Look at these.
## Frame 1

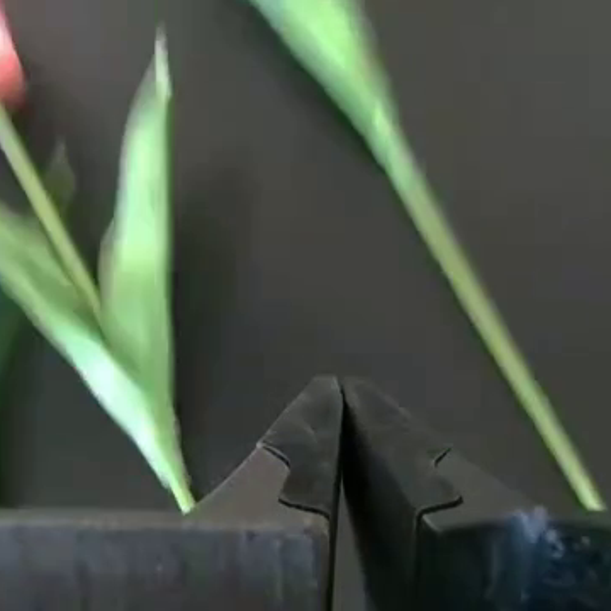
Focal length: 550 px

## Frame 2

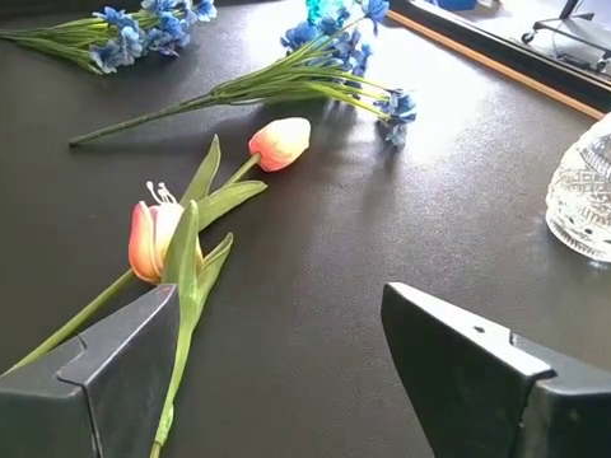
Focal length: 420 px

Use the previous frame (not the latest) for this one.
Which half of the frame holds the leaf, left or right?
left

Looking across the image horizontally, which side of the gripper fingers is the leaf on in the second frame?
left

